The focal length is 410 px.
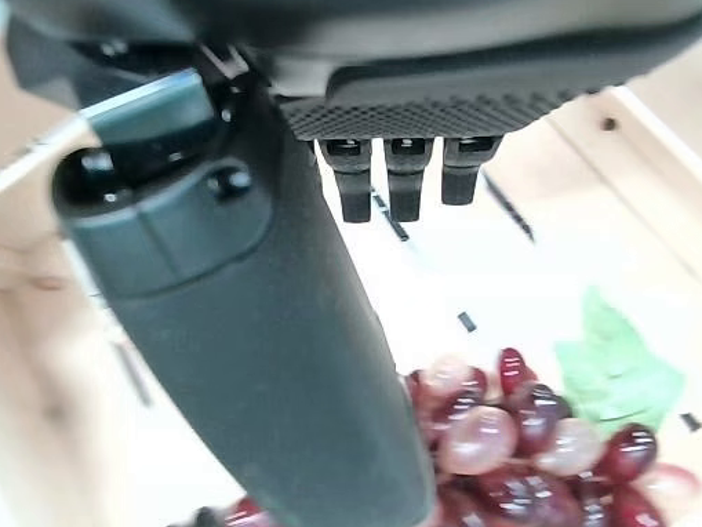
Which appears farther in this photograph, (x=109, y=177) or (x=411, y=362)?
(x=411, y=362)

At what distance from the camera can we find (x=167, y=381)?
0.204 ft

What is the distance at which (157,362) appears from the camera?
60 mm

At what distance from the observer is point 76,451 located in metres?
0.275

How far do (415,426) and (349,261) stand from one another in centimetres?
4.2

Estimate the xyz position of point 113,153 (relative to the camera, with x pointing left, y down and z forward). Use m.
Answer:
(0.030, -0.014, 0.052)

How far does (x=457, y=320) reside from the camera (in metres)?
0.243

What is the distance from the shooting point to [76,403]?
11.13 inches

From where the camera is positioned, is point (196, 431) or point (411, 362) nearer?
point (196, 431)

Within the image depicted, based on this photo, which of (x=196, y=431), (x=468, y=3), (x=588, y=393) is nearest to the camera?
(x=468, y=3)

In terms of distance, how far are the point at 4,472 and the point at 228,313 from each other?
286mm

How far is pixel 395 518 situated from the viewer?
89 mm

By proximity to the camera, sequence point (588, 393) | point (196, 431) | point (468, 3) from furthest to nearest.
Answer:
point (588, 393), point (196, 431), point (468, 3)

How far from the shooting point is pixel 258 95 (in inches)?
2.19

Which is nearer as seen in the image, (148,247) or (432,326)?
(148,247)

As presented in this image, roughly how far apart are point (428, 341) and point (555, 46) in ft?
0.688

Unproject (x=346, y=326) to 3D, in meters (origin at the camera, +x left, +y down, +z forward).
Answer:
(0.001, 0.010, 0.069)

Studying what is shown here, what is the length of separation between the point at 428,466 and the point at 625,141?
0.161 metres

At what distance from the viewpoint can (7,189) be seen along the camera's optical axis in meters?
0.251

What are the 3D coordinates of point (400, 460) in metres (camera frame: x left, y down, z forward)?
(-0.010, 0.039, 0.083)

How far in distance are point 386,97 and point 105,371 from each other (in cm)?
30.0

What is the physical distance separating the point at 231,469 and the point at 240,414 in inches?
0.54

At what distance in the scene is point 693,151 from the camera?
0.148m
